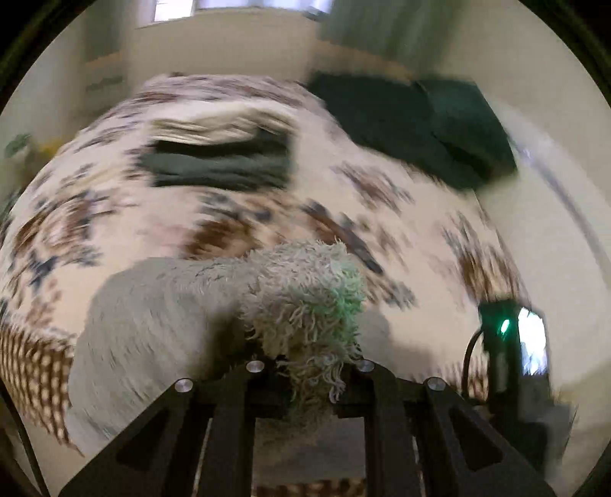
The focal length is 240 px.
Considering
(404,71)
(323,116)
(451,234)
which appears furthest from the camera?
(404,71)

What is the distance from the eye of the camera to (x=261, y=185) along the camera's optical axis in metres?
0.43

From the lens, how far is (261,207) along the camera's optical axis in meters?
0.39

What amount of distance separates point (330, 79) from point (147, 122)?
0.88 metres

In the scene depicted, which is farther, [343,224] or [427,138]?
[427,138]

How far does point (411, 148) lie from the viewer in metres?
0.64

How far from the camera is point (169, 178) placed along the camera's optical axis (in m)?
0.38

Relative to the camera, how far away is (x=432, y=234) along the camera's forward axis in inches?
18.47

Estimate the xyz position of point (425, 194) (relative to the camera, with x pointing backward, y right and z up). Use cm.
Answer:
(-59.1, 34.0, 18.9)

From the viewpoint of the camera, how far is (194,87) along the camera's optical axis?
852 mm

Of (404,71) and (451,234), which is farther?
(404,71)

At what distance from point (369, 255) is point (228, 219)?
0.24m

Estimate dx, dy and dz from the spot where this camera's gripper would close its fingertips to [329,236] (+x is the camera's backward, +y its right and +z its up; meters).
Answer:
(-0.255, 0.037, 0.072)

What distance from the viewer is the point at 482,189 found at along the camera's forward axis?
2.317 feet

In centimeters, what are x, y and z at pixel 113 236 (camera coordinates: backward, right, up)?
(-28.3, -32.1, 3.9)

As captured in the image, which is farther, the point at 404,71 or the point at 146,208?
the point at 404,71

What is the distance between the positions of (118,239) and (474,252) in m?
0.76

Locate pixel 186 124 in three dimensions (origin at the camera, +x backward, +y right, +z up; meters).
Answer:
(-0.335, -0.225, 0.251)

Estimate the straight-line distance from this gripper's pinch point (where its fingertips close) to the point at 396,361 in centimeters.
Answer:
20.3

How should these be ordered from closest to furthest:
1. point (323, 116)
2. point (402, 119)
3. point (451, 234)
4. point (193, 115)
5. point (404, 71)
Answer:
1. point (193, 115)
2. point (451, 234)
3. point (402, 119)
4. point (323, 116)
5. point (404, 71)

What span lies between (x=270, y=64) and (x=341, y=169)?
1251 millimetres

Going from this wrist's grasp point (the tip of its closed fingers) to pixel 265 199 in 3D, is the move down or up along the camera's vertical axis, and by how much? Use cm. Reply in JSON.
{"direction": "up", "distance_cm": 14.4}

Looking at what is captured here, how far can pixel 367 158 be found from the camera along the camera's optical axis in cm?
63.1

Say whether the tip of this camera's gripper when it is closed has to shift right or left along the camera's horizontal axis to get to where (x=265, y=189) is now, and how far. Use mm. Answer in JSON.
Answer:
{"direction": "left", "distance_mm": 82}

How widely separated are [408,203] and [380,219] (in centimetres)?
13.9

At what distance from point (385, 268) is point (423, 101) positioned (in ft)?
2.40

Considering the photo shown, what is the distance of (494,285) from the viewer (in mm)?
424
